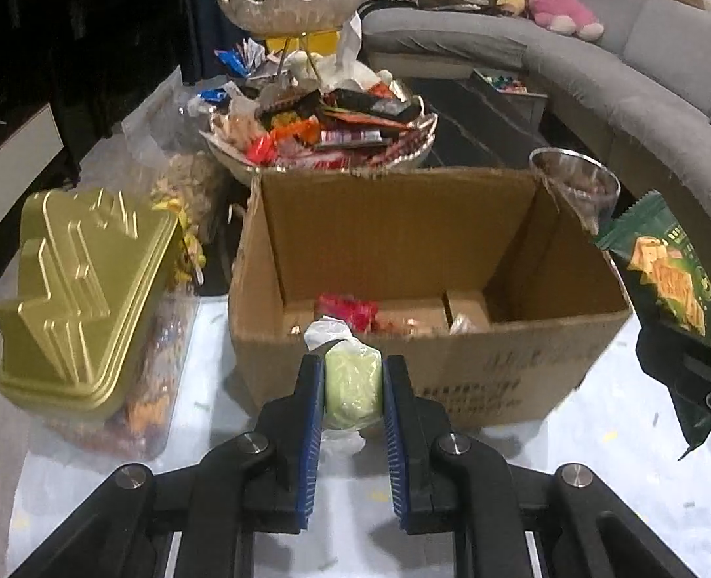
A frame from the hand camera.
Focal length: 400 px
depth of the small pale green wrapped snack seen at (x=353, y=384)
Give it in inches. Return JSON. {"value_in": 4.6}
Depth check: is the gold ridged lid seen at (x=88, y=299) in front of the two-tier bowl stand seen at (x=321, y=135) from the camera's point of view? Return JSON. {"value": true}
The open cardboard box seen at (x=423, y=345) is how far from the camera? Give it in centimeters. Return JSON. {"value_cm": 19.7}
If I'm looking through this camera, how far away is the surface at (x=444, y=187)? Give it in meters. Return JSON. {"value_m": 0.298}
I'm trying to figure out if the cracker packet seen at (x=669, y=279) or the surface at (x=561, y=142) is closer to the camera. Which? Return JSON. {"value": "cracker packet seen at (x=669, y=279)"}
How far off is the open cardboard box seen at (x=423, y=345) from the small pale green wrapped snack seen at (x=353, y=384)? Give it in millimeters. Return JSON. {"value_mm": 88}
